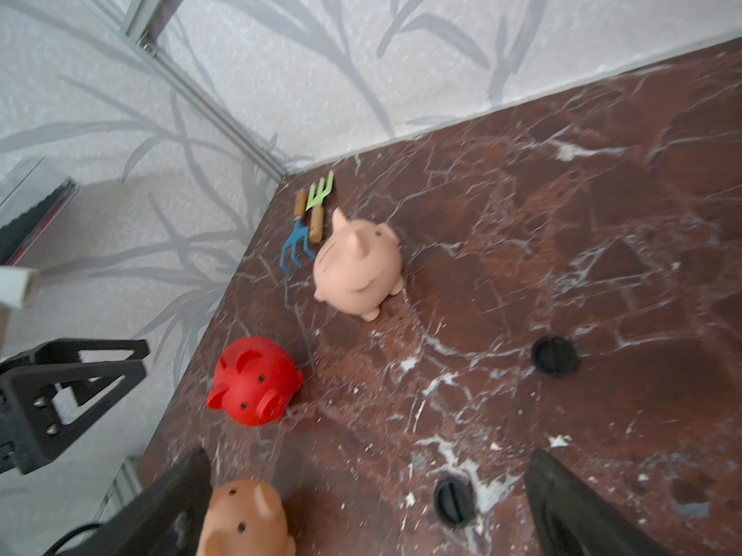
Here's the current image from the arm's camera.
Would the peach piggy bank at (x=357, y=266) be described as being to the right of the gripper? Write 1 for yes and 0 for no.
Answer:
0
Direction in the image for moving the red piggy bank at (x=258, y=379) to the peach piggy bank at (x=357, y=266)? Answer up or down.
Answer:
up
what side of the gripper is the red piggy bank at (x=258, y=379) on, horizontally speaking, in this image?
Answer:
left
